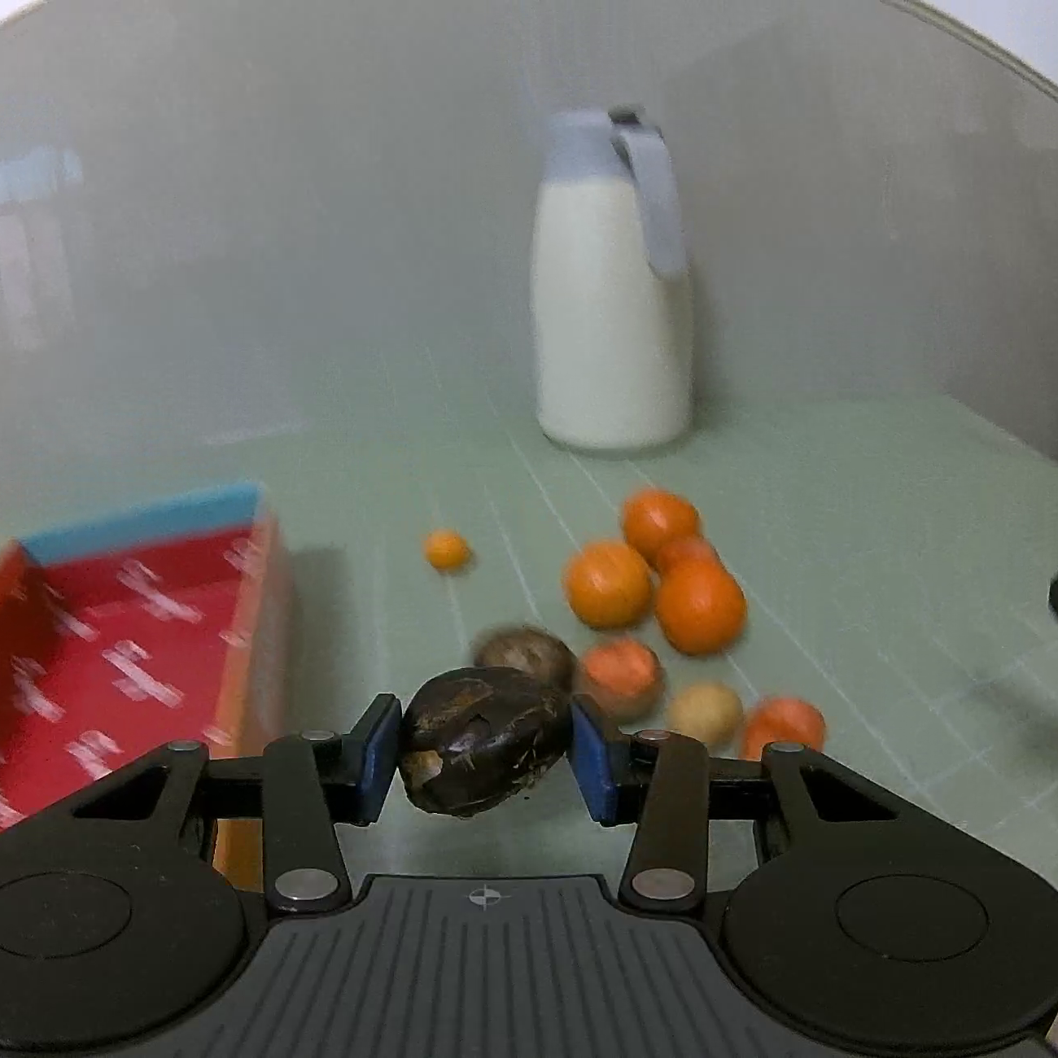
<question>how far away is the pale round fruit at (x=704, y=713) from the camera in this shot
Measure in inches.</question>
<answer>approximately 7.7 inches</answer>
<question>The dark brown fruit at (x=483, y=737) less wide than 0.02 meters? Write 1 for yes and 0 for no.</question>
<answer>0</answer>
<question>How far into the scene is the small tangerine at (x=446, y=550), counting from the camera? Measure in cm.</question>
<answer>approximately 32.5 centimeters</answer>
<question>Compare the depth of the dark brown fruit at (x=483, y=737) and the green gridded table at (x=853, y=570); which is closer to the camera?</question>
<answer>the dark brown fruit</answer>
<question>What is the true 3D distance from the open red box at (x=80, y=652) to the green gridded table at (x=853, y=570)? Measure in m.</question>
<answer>approximately 0.432 meters</answer>
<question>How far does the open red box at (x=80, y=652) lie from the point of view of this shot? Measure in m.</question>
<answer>approximately 0.277 meters</answer>
